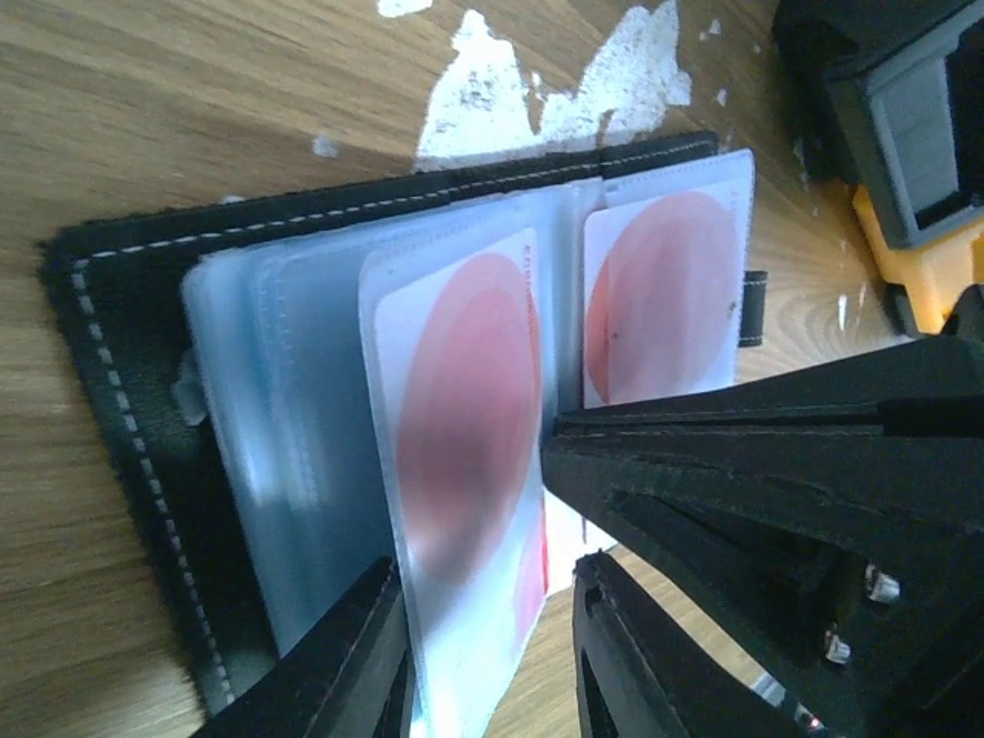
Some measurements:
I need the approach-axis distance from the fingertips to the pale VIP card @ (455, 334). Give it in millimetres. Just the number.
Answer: 15
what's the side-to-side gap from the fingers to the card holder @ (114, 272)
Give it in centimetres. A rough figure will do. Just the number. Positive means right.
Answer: -4
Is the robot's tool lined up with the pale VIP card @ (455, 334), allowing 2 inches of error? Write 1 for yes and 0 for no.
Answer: 1
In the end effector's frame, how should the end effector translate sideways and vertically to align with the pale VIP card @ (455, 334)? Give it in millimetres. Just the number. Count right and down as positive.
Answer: [-6, -38]
